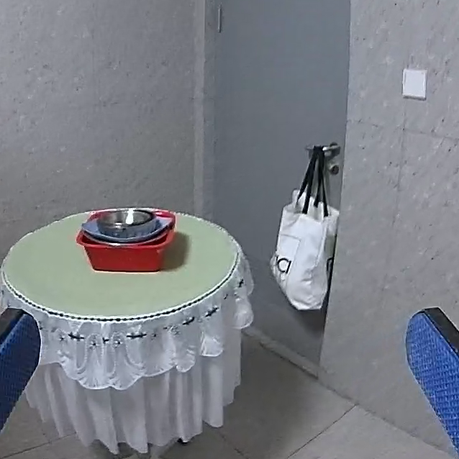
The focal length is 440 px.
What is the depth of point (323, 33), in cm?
162.0
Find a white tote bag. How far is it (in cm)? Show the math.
Position in the image: (307, 234)
Edge pixels: (295, 307), (318, 148)
Apparent span = √((318 - 295)² + (307 - 148)²) = 161 px
Actual span ≈ 64.2 cm
Distance = focal length × actual span / apparent span = 440 × 64.2 / 161 = 175.5 cm
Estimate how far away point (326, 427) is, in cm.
156.8
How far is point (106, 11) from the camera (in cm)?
182.0
